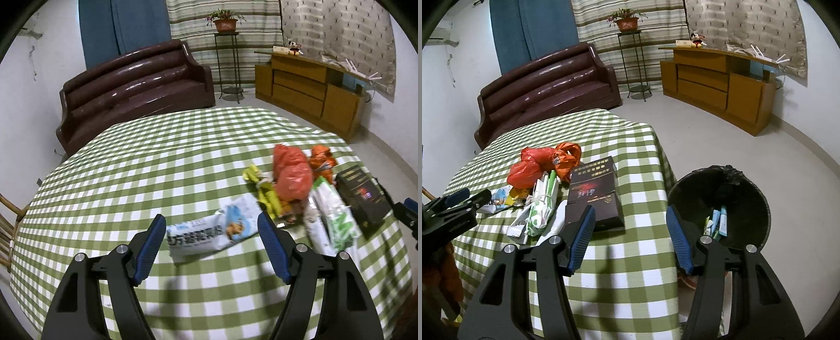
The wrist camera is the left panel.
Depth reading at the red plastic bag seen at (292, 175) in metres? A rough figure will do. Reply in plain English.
The camera depth at the red plastic bag seen at (292, 175) is 0.14 meters.
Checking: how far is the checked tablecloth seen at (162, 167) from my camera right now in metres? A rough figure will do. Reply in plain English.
The camera depth at the checked tablecloth seen at (162, 167) is 0.24 meters.
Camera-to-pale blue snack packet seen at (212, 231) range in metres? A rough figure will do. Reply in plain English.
The distance between the lens and the pale blue snack packet seen at (212, 231) is 0.13 meters.
